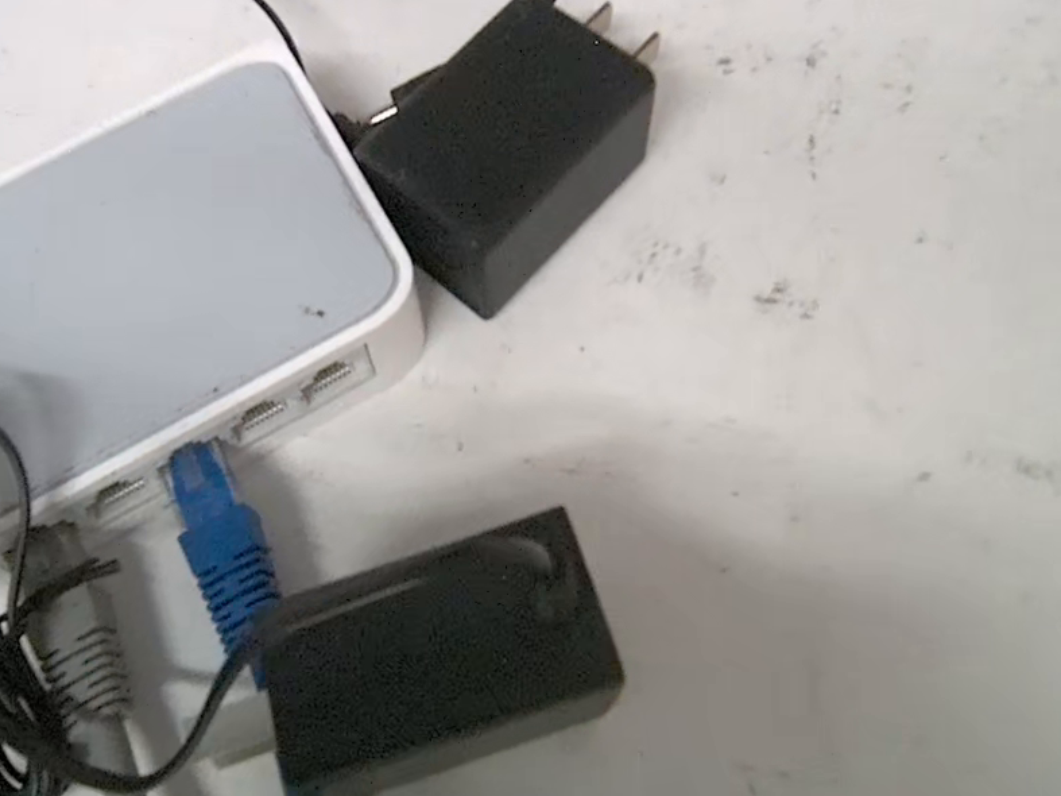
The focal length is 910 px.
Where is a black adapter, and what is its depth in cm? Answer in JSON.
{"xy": [468, 661], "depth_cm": 12.6}
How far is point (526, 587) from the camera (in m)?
0.128
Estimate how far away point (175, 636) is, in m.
0.167
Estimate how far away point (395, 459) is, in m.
0.175
